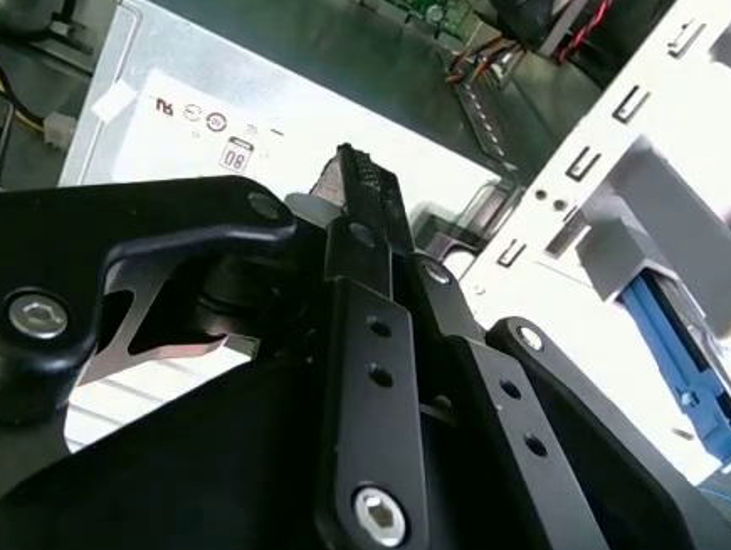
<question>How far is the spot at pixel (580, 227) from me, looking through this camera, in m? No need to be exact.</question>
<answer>0.37 m</answer>
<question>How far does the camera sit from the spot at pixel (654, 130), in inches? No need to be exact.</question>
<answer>15 in</answer>
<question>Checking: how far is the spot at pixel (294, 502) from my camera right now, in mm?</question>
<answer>69 mm</answer>
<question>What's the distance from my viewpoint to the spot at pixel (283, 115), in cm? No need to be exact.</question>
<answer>21 cm</answer>
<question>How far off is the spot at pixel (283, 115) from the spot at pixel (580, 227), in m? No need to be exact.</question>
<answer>0.22 m</answer>
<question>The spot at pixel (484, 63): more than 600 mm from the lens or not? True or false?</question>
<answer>false</answer>
